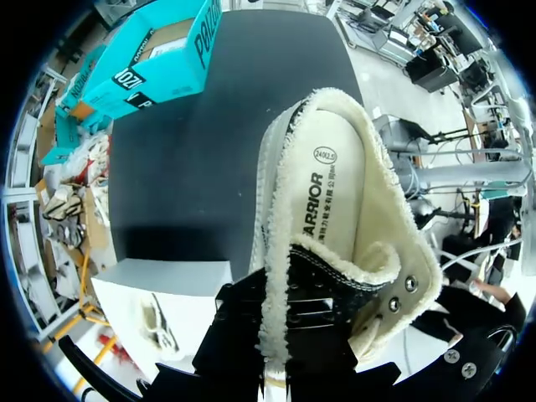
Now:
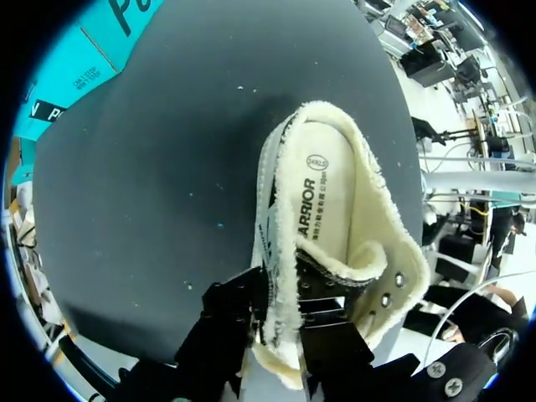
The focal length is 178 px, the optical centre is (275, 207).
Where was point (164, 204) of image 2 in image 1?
[234, 156]
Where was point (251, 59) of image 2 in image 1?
[273, 94]
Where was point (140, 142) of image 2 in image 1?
[222, 129]
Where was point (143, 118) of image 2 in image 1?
[223, 119]
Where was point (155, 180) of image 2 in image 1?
[230, 146]
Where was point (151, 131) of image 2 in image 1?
[228, 125]
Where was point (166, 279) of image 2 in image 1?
[228, 191]
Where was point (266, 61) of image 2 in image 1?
[280, 96]
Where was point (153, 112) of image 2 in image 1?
[228, 117]
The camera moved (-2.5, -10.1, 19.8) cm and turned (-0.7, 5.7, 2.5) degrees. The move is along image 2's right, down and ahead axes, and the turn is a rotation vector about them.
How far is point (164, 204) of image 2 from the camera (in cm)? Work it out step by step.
Match in image 1: (234, 156)
Lens distortion: too large to triangulate
Estimated depth: about 13.2 cm
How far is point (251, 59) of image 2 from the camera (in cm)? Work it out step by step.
Match in image 1: (273, 94)
Lens distortion: too large to triangulate
Estimated depth: about 13.5 cm
